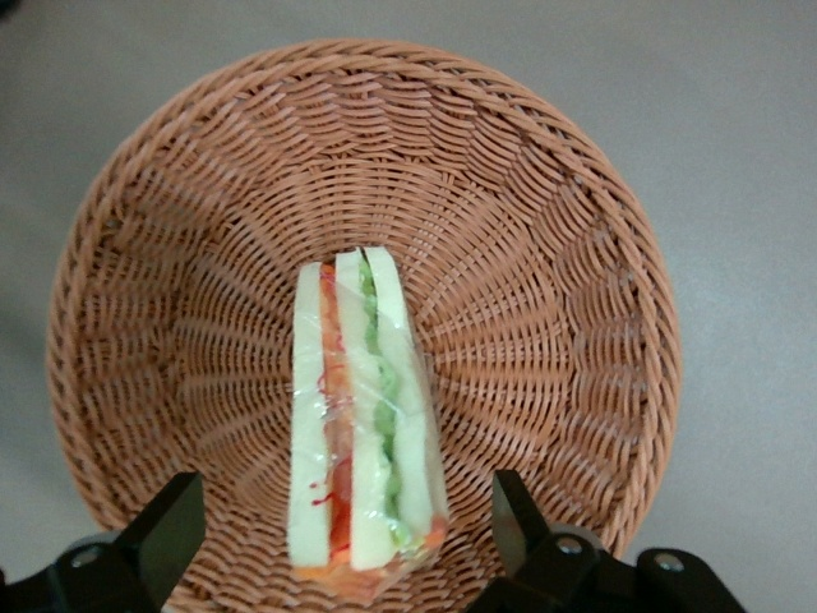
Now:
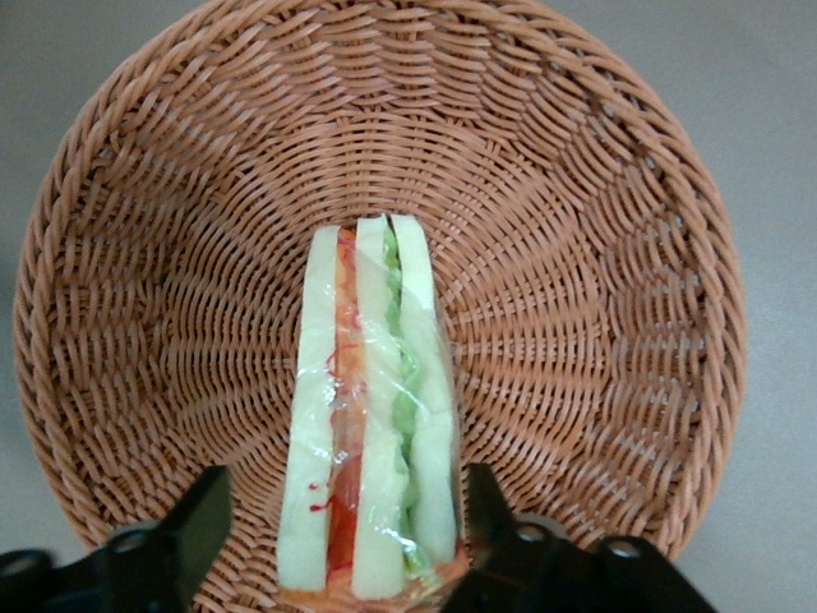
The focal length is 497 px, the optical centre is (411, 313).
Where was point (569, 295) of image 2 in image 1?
[529, 300]
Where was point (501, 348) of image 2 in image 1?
[473, 353]
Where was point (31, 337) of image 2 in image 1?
[63, 388]
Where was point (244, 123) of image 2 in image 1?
[229, 181]
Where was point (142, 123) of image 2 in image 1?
[141, 193]
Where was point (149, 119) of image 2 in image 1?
[147, 189]
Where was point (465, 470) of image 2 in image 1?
[456, 465]
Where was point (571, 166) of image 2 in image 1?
[516, 188]
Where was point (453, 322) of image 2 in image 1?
[430, 335]
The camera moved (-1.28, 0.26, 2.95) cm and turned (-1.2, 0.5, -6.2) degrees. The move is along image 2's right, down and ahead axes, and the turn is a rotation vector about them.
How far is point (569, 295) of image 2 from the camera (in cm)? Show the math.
Same point in image 1: (529, 300)
Lens distortion: small
With the camera's turn undone = (529, 300) rotated by (1.2, -0.5, 6.2) degrees = (526, 302)
Shift in x = 526 - 569 = -43 px
Pixels from centre = 526 - 411 = 115 px
Depth = (focal length * move right - pixels from centre * move ahead) / shift = (497 * (-1.28) - 115 * 2.95) / (-43) = (-636.16 - 339.25) / (-43) = -975.41 / (-43) = 22.7 cm
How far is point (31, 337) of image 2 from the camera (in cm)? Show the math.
Same point in image 1: (63, 388)
Lens distortion: small
With the camera's turn undone = (63, 388) rotated by (1.2, -0.5, 6.2) degrees = (52, 339)
Shift in x = 52 - 31 = 21 px
Pixels from centre = 52 - 411 = -359 px
Depth = (focal length * move right - pixels from centre * move ahead) / shift = (497 * (-1.28) - (-359) * 2.95) / 21 = (-636.16 - (-1059.05)) / 21 = 422.89 / 21 = 20.1 cm
